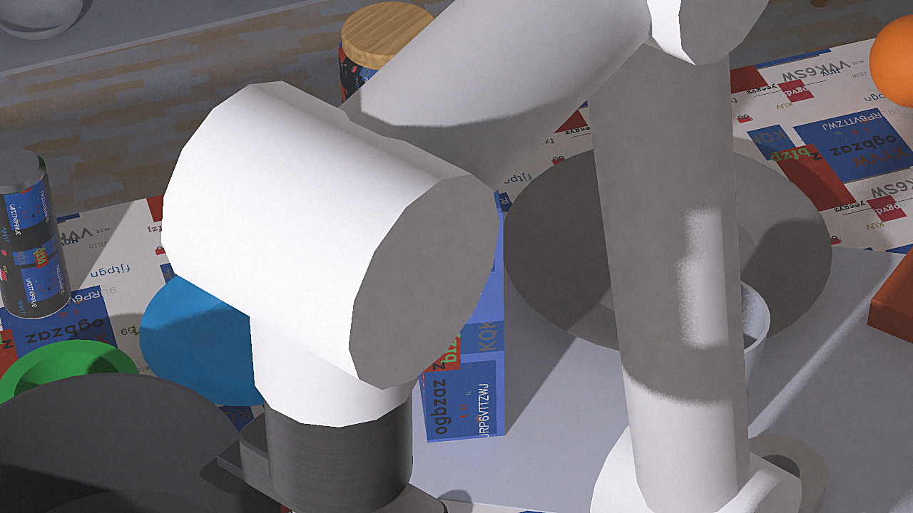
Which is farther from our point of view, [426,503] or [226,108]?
[426,503]

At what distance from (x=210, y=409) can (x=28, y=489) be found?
0.155m

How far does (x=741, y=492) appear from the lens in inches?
44.74

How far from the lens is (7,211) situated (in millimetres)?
1459

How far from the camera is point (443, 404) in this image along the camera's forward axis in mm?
1402

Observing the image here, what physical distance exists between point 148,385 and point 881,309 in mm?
553

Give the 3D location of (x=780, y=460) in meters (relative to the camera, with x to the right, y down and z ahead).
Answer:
(0.227, 0.143, 1.389)

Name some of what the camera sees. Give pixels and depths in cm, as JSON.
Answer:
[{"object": "can", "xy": [29, 239], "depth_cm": 148.0}]

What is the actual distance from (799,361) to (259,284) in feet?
2.730

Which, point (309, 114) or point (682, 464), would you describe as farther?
point (682, 464)

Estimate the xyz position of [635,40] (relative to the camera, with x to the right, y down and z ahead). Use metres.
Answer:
(0.073, -0.088, 0.809)

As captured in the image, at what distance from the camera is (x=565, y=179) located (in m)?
1.622

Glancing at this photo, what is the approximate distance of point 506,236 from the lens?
1.565m

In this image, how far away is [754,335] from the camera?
138.6 cm

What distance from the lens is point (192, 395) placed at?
131.1cm

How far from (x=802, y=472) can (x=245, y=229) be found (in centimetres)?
74.5

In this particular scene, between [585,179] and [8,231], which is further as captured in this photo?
[585,179]

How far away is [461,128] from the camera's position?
74.6 cm
